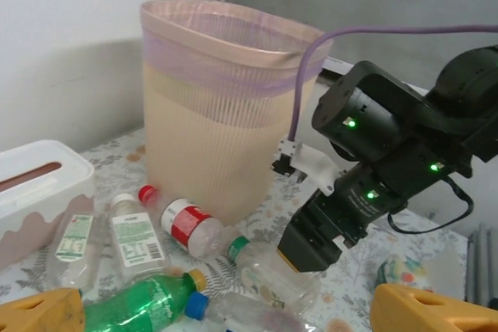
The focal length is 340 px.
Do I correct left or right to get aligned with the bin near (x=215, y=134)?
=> Looks like left.
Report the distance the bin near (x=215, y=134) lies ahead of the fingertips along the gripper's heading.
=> Approx. 14.7 inches.
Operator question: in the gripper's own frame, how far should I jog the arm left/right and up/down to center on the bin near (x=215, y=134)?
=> Move the gripper 0.5 inches left and 2.9 inches down.
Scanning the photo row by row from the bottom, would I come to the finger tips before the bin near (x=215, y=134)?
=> Yes.
